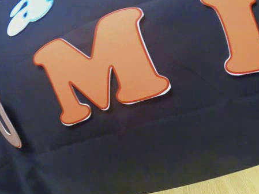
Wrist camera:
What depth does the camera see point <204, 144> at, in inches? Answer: Its depth is about 19.5 in.
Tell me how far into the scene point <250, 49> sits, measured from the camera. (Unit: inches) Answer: 16.1 in, roughly.
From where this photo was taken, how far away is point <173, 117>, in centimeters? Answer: Somewhere near 49.0 cm.
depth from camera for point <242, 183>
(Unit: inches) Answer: It's 17.1 in away.
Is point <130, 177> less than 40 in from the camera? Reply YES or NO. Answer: YES
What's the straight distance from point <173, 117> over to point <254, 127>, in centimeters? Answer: That's roughly 25.6 cm.
